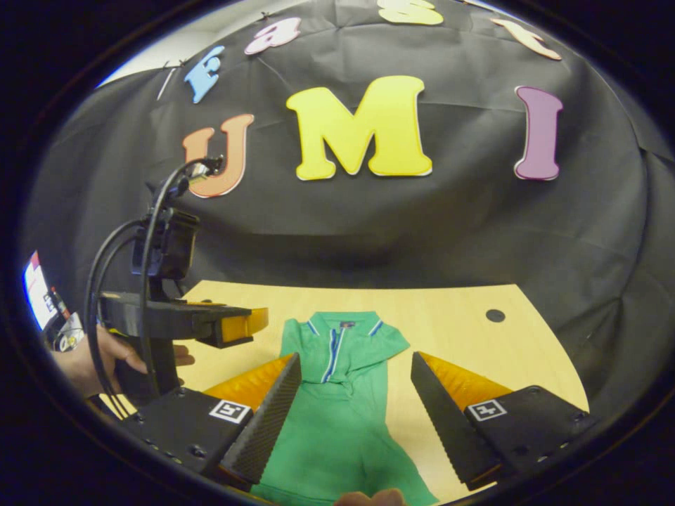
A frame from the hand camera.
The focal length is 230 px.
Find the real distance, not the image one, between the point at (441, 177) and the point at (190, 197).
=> ~803 mm
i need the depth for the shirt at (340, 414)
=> ~275 mm
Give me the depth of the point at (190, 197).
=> ~660 mm
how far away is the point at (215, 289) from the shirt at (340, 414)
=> ~598 mm
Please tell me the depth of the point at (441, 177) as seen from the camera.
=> ~458 mm
